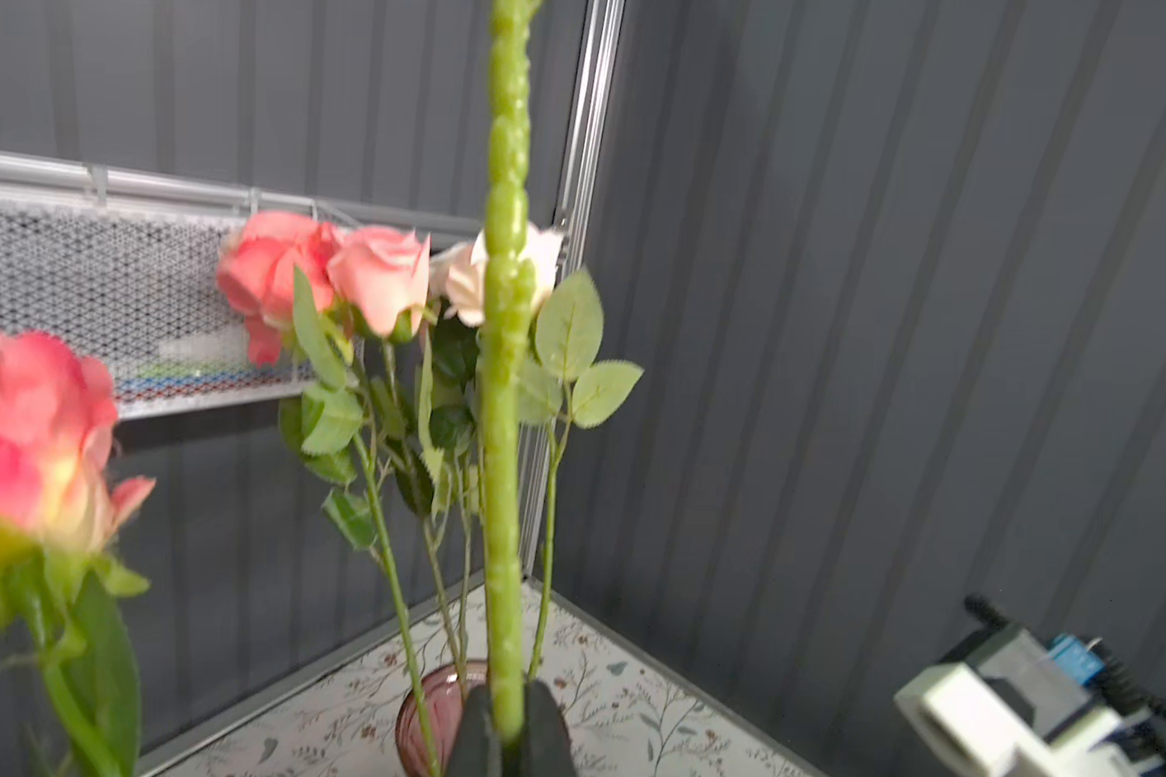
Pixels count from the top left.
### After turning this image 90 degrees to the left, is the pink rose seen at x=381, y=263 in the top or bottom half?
Bottom.

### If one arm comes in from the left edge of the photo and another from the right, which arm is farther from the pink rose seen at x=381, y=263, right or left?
Right.

